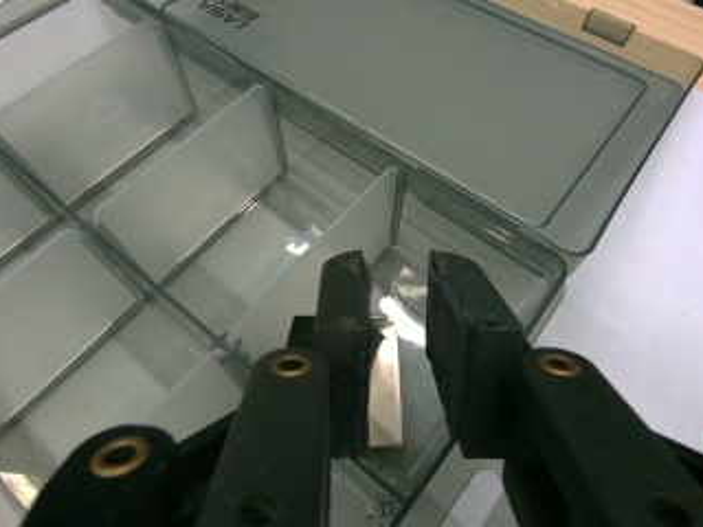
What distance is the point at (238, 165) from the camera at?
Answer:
14.9 cm
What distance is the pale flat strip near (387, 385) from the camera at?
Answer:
12.5 cm
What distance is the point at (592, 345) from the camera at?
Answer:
14.3 cm
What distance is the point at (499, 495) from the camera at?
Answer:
12.4 cm
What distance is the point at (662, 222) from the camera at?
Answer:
16.4 cm
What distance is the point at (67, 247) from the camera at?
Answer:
11.4 cm
